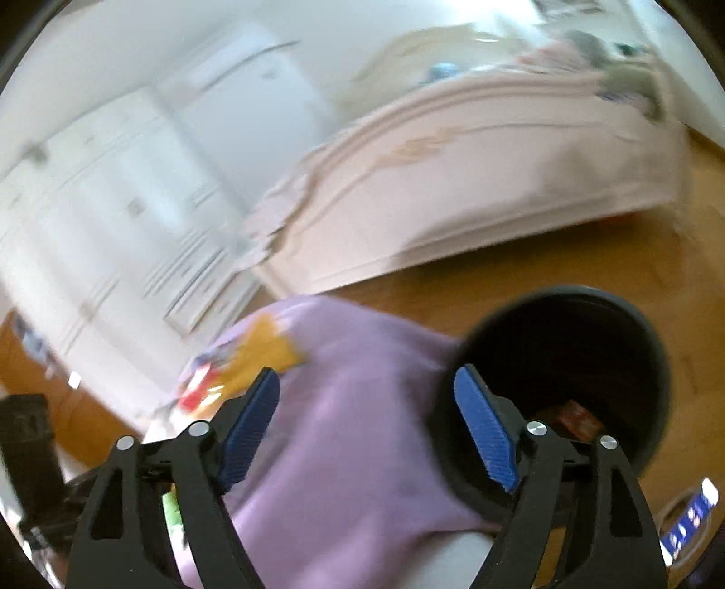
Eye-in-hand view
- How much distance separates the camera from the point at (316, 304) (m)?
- approximately 0.359 meters
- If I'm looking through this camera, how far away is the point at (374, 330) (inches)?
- approximately 10.8 inches
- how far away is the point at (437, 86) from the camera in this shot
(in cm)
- approximately 58.1 centimeters
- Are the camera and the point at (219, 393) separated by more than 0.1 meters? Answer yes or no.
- yes
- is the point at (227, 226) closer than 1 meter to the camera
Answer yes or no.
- no
